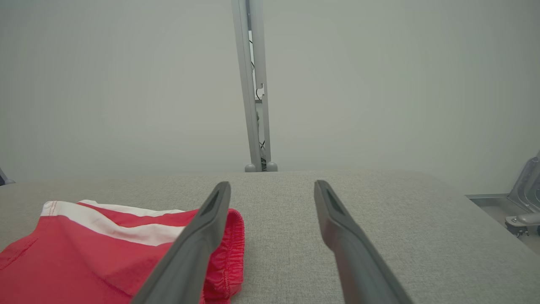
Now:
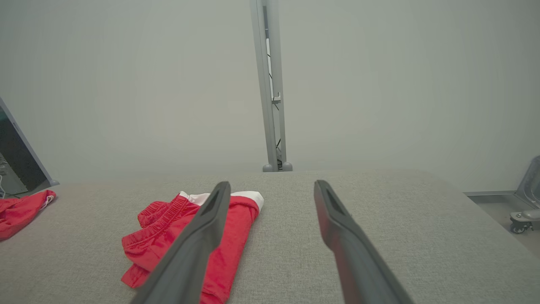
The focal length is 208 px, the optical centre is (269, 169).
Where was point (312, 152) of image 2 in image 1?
[299, 152]
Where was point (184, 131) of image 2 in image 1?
[157, 127]
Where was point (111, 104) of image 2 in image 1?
[72, 95]
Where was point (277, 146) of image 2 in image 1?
[262, 145]
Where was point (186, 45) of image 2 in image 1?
[157, 28]
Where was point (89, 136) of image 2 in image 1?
[49, 131]
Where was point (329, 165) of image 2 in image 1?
[317, 166]
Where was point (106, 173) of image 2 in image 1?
[69, 173]
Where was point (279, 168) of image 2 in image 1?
[263, 168]
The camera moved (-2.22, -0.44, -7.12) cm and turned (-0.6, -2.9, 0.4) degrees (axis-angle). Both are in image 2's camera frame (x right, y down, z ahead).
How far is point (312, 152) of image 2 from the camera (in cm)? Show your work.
Same point in image 1: (299, 152)
Lens distortion: small
Corrected for the turn = (299, 152) rotated by (0.6, 2.9, -0.4) degrees = (310, 149)
Shift in y = 149 - 152 = -3 px, too small to triangulate
Depth by eye ≈ 79.1 cm
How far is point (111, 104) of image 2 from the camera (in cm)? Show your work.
Same point in image 1: (72, 95)
Lens distortion: too large to triangulate
Depth by eye ≈ 73.3 cm
